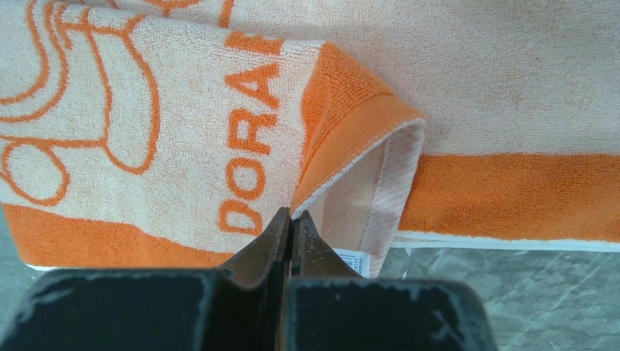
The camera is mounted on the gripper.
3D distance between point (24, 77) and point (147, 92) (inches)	3
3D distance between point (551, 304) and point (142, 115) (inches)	10
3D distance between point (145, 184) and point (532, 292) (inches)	10
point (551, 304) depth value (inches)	7
